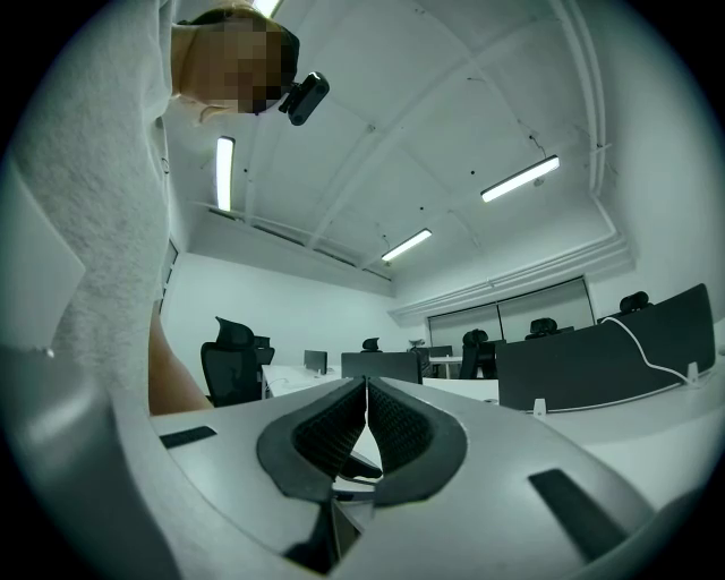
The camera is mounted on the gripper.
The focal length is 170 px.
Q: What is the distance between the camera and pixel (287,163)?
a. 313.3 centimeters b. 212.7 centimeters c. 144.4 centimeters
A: b
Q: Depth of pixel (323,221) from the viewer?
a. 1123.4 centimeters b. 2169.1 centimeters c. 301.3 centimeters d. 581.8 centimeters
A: c
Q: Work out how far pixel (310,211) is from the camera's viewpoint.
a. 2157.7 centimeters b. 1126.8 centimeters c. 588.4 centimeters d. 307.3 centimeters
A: d
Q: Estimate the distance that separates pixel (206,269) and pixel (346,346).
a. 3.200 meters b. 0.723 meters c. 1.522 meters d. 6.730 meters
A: a
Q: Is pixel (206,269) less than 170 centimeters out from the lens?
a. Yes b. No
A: b
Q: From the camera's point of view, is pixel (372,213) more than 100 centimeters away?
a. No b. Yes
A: b
